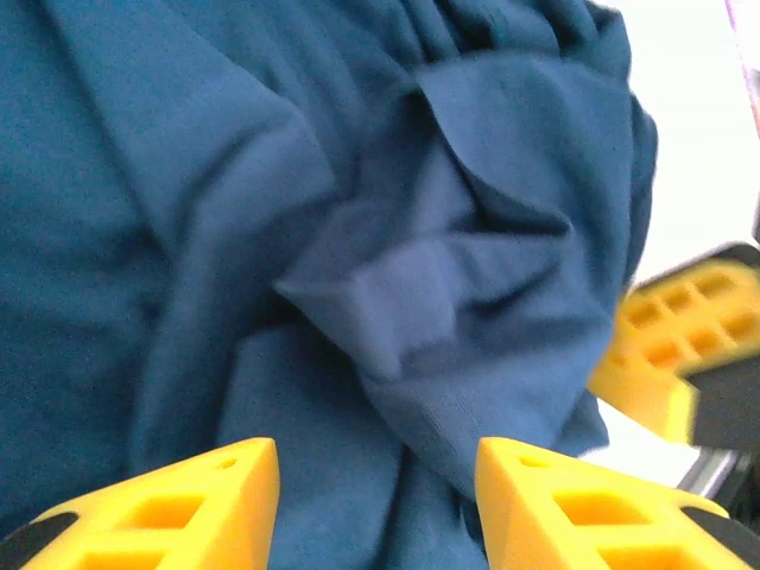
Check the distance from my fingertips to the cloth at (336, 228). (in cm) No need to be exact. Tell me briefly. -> 9 cm in a straight line.
